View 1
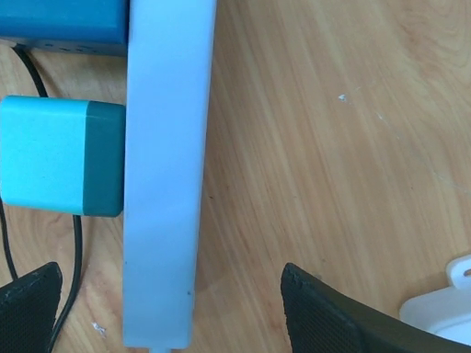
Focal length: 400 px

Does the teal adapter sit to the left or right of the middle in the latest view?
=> left
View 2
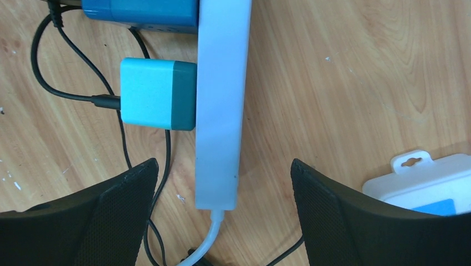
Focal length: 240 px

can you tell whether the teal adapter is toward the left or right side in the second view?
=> left
